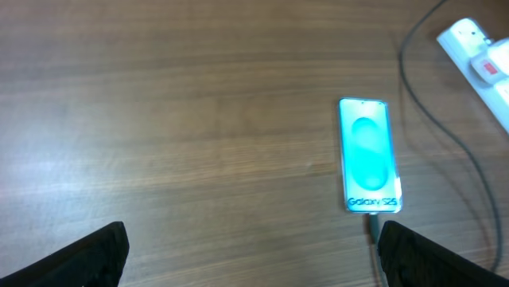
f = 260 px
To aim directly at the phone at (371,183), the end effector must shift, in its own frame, down.
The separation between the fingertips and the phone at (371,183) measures 27 cm.
